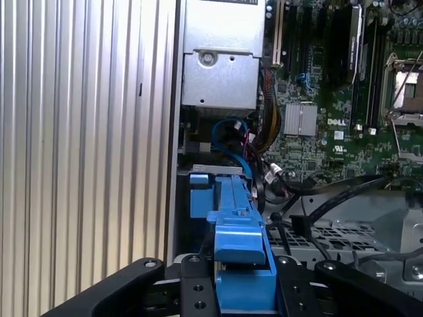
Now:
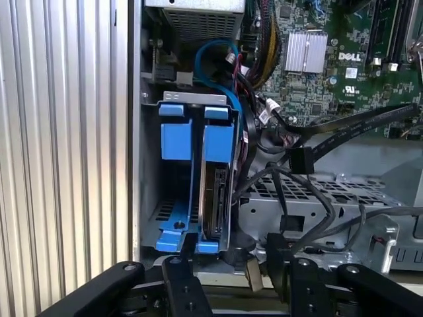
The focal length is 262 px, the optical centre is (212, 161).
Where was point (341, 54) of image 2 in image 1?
[329, 120]
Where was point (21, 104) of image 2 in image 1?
[55, 161]
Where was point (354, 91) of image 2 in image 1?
[342, 150]
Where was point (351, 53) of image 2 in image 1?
[337, 119]
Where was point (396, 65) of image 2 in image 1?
[374, 129]
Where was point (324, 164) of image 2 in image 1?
hidden
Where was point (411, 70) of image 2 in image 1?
[388, 132]
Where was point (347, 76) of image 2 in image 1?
[335, 137]
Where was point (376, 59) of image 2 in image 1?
[358, 125]
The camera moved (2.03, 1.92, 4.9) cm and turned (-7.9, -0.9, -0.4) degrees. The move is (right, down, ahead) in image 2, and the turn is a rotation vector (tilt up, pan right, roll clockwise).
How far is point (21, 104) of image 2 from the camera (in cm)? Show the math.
Same point in image 1: (55, 161)
Lens distortion: small
Corrected for the turn = (55, 161) rotated by (7.9, 0.9, 0.4) degrees = (59, 124)
Shift in x = 59 - 21 = 38 px
Pixels from centre = 59 - 212 = -153 px
Depth = (focal length * move right - pixels from centre * move ahead) / shift = (262 * 2.03 - (-153) * 4.9) / 38 = (531.86 - (-749.7)) / 38 = 1281.56 / 38 = 33.7 cm
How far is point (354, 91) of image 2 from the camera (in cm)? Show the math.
Same point in image 1: (342, 150)
Lens distortion: small
Corrected for the turn = (342, 150) rotated by (7.9, 0.9, 0.4) degrees = (349, 114)
Shift in y = 114 - 91 = 23 px
Pixels from centre = 114 - 161 = -47 px
Depth = (focal length * move down - pixels from centre * move ahead) / shift = (262 * 1.92 - (-47) * 4.9) / 23 = (503.04 - (-230.3)) / 23 = 733.34 / 23 = 31.9 cm
